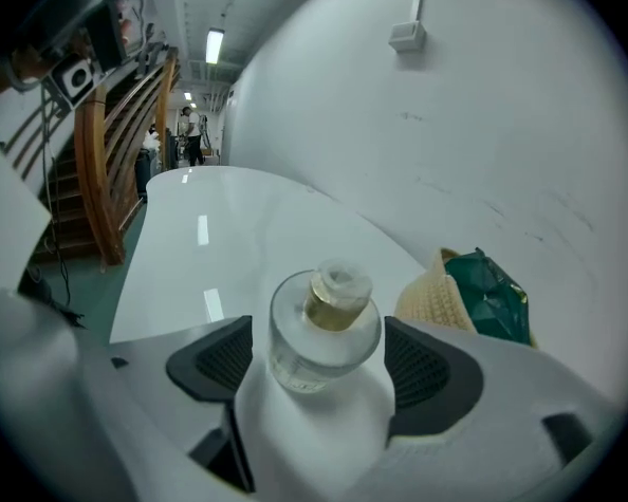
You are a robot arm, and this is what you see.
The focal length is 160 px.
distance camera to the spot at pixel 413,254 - 383 mm.
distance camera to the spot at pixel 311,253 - 284 mm.
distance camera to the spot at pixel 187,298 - 155 mm.
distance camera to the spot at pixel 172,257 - 189 mm.
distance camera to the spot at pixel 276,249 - 269 mm.
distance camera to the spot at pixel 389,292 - 246 mm.
